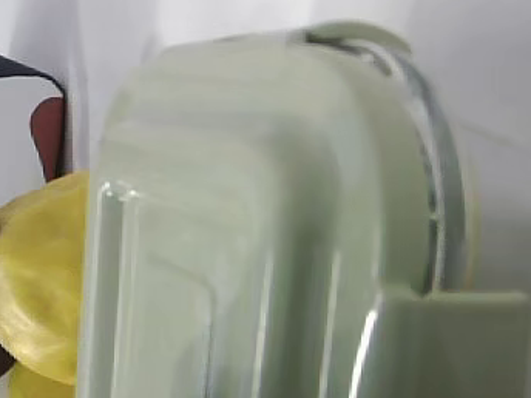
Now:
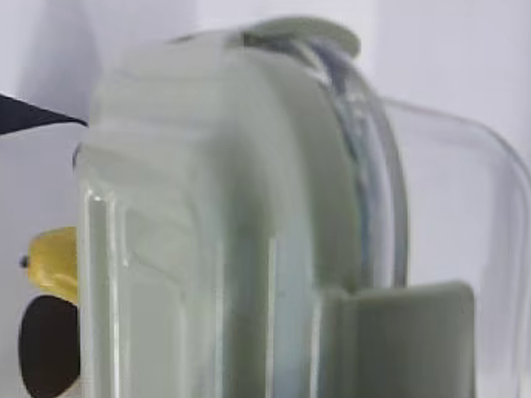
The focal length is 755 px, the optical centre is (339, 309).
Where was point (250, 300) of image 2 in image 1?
moved
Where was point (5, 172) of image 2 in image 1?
out of view
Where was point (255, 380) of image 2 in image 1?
moved
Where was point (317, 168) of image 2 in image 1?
moved
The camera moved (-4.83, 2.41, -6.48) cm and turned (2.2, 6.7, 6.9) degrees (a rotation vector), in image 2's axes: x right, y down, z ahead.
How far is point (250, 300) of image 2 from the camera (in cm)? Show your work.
In image 1: it moved, so can't triangulate
Depth ≈ 9.9 cm
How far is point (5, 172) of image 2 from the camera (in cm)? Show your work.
In image 1: out of view, so can't triangulate
Depth ≈ 37.6 cm
